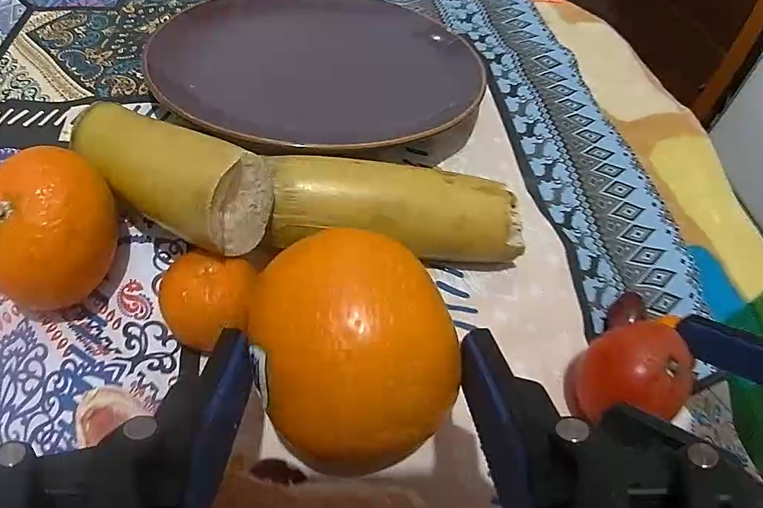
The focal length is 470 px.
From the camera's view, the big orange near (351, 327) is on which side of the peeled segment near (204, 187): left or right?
right
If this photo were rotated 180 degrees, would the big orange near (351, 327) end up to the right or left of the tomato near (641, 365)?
right
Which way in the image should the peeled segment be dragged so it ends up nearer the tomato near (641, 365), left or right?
right
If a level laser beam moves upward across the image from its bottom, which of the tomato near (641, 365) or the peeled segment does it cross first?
the tomato
